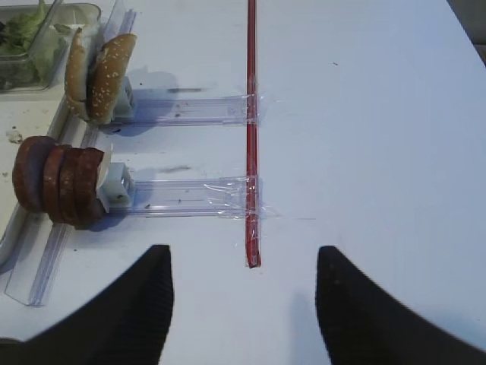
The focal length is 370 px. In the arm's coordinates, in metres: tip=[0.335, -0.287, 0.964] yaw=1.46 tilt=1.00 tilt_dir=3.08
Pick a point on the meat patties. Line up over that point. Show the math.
Meat patties: at (57, 188)
Spot straight below the gripper: (261, 360)
Error right in the picture ≈ -0.148 m
Error up in the picture ≈ 0.107 m
Picture right, in the arm's axes = (cos(yaw), sin(yaw)) = (cos(1.46), sin(1.46)) = (0.111, 0.994)
Picture up, in the arm's axes = (-sin(yaw), cos(yaw)) = (-0.994, 0.111)
Move = error right × picture right + error up × picture up = -0.148 × (0.111, 0.994) + 0.107 × (-0.994, 0.111) = (-0.123, -0.135) m
New position = tip + move = (0.335, -0.287) + (-0.123, -0.135) = (0.212, -0.422) m
Distance to move = √((-0.123)² + (-0.135)²) = 0.183 m
Lined up already (within 0.02 m)? 0.183 ≥ 0.02, so no
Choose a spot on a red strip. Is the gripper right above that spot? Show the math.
Red strip: at (251, 130)
Spot straight below the gripper: (261, 360)
Error right in the picture ≈ -0.005 m
Error up in the picture ≈ 0.214 m
Picture right, in the arm's axes = (cos(yaw), sin(yaw)) = (cos(1.46), sin(1.46)) = (0.111, 0.994)
Picture up, in the arm's axes = (-sin(yaw), cos(yaw)) = (-0.994, 0.111)
Move = error right × picture right + error up × picture up = -0.005 × (0.111, 0.994) + 0.214 × (-0.994, 0.111) = (-0.213, 0.019) m
New position = tip + move = (0.335, -0.287) + (-0.213, 0.019) = (0.122, -0.268) m
Distance to move = √((-0.213)² + 0.019²) = 0.214 m
Lined up (within 0.02 m)? 0.214 ≥ 0.02, so no
